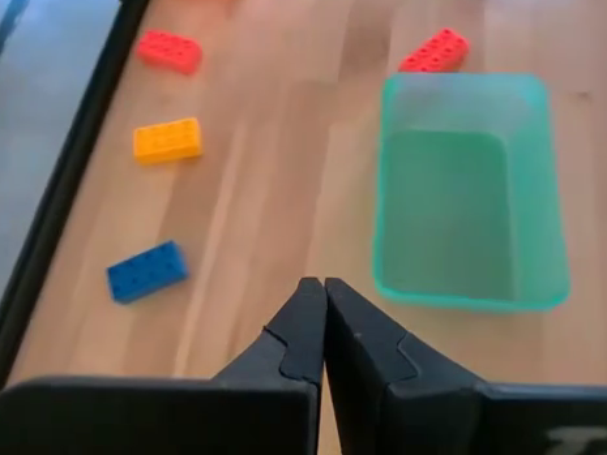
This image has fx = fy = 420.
With pixel columns counted from the left edge, is the yellow four-stud block near (169, 141)'s column minus the centre column negative or positive? negative
With pixel rows counted downward from the top edge, which has the smaller row number, the blue block near (154, 270) or the yellow four-stud block near (169, 141)? the yellow four-stud block
Sliding the blue block near (154, 270) straight sideways out of the frame, which way is the longer trip, left or right? right
